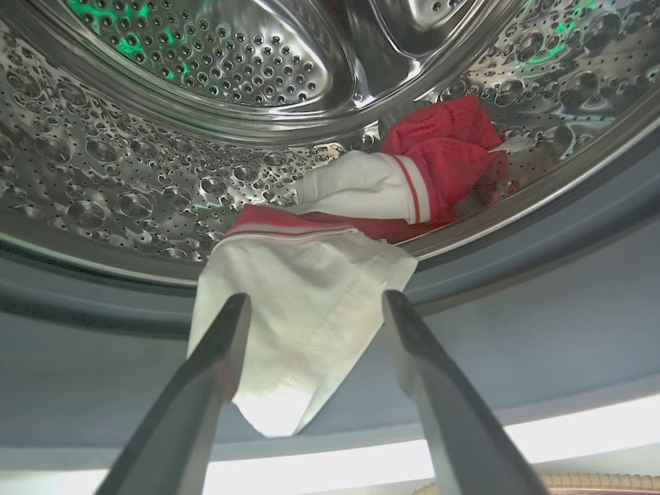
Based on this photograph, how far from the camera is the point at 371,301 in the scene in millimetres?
164

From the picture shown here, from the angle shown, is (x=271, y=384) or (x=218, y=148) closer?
(x=271, y=384)

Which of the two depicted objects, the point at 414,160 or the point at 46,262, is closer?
the point at 46,262

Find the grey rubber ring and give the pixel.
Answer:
[559, 296]

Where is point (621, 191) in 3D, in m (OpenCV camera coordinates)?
(0.114, -0.022, 0.135)

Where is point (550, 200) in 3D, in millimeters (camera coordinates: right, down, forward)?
(99, -21, 155)

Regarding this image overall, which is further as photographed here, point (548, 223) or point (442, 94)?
point (442, 94)

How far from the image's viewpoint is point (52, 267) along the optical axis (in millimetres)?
142

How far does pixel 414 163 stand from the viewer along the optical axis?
258 millimetres

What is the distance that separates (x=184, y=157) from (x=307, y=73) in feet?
0.526

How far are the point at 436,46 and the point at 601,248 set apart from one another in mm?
305

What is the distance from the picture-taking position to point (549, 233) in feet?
0.495

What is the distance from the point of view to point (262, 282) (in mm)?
165

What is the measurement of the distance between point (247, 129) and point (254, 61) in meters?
0.072

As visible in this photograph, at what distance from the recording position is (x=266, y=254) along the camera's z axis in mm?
172

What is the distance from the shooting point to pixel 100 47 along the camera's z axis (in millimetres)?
326

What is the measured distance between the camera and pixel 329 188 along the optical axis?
27.7cm

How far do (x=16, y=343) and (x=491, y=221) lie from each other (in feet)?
0.710

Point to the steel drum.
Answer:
(78, 171)
